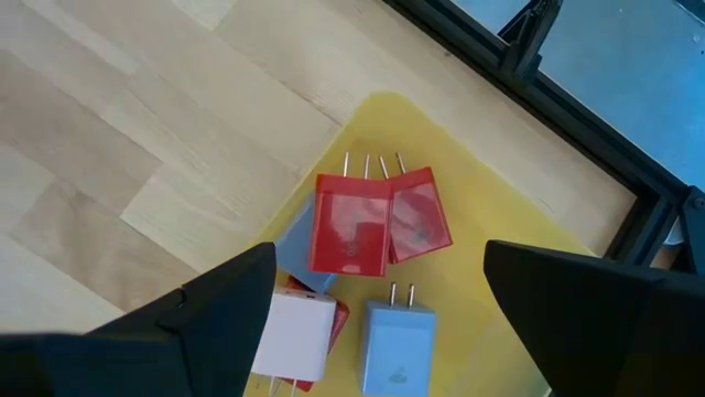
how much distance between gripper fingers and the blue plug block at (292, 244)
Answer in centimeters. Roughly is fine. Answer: 12 centimeters.
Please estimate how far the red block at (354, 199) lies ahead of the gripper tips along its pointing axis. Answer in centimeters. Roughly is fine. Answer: 9 centimeters.
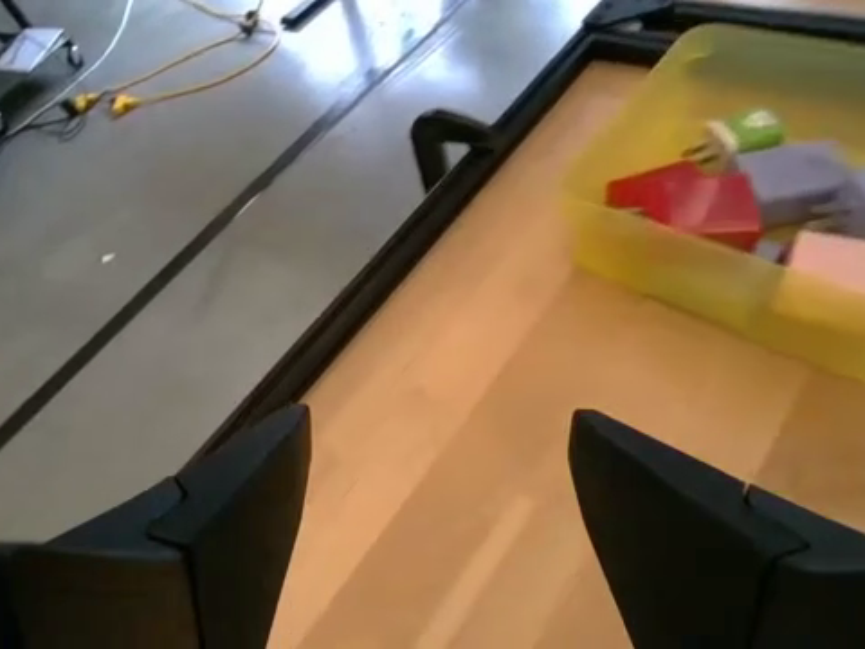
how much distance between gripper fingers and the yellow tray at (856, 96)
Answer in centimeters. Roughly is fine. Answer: 44 centimeters.
